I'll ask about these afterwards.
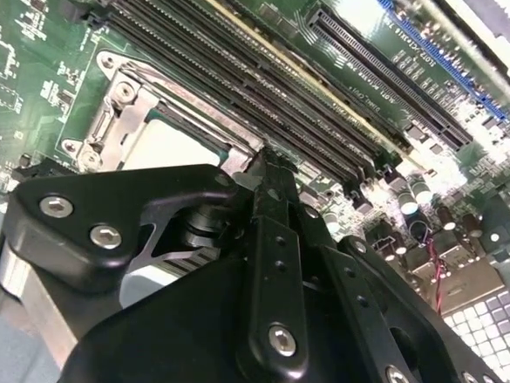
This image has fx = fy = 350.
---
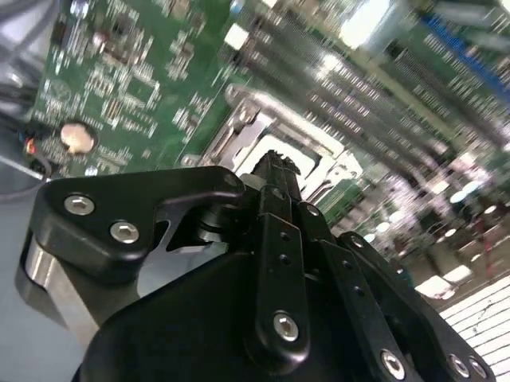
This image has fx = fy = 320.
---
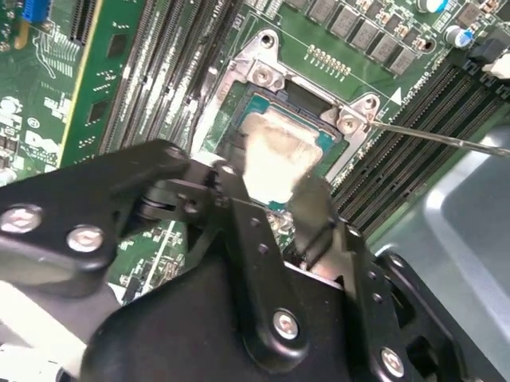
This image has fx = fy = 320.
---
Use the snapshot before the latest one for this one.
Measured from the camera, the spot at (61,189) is 7 cm away.
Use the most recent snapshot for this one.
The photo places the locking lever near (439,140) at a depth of 11 cm.
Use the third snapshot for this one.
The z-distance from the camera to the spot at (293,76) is 14 cm.
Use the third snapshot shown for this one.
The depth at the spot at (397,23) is 13 cm.
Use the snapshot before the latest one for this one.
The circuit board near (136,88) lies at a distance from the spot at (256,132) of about 7 cm.
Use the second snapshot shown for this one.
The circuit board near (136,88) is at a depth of 18 cm.
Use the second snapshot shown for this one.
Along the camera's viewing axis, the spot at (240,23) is 15 cm out.
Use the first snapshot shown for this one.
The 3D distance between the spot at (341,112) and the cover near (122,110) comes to 10 cm.
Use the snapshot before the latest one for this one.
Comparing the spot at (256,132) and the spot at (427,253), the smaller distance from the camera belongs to the spot at (256,132).
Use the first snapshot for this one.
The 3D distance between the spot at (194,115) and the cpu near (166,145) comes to 2 cm.
